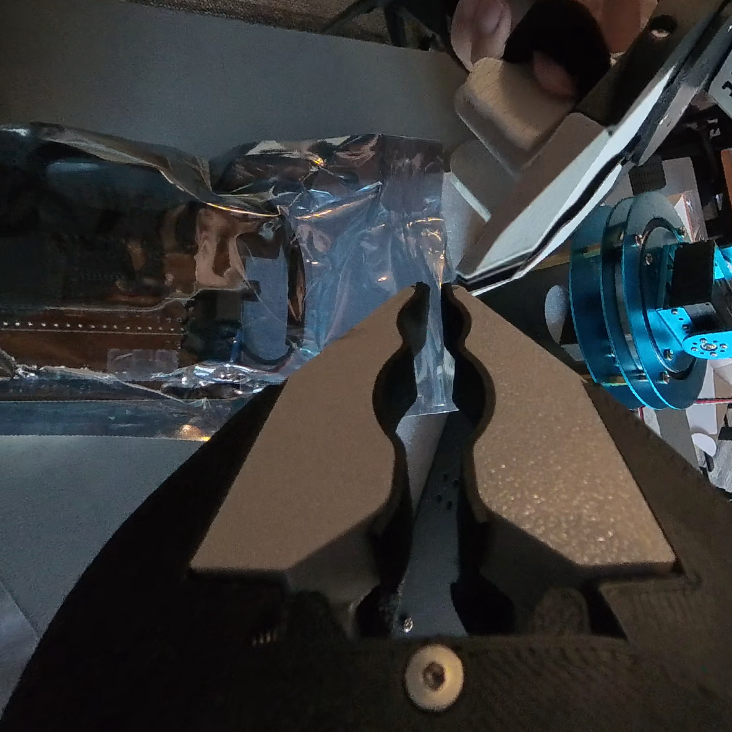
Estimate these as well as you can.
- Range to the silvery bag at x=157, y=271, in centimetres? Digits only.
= 13.7
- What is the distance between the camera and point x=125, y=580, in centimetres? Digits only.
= 7.1
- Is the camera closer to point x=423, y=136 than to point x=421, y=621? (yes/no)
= No.
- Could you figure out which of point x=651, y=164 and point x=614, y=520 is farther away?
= point x=651, y=164
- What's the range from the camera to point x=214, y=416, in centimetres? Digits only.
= 15.2
